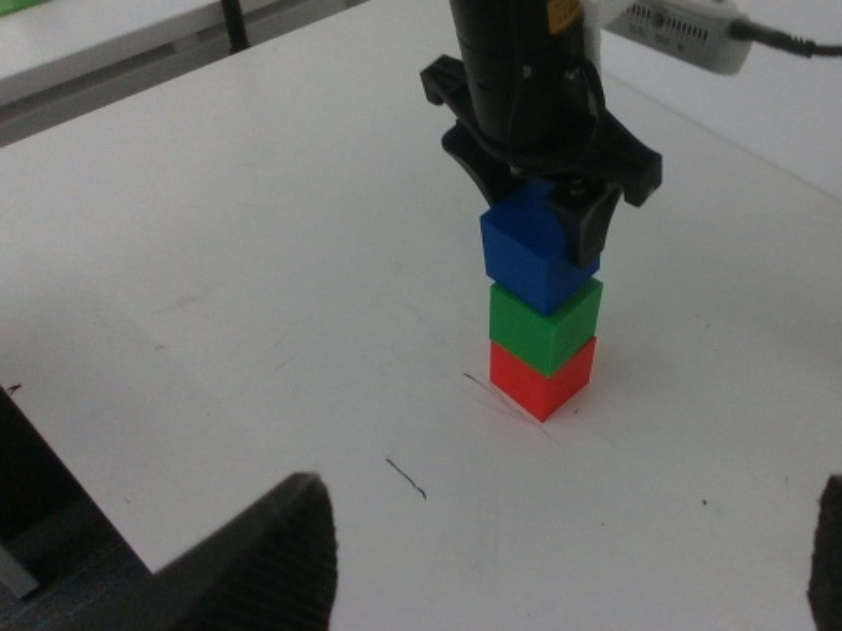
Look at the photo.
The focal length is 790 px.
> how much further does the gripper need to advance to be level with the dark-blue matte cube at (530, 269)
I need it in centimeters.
31.3cm
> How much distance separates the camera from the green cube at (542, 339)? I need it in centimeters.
47.2cm
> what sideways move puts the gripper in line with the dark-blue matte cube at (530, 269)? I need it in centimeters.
Left: 1.0cm
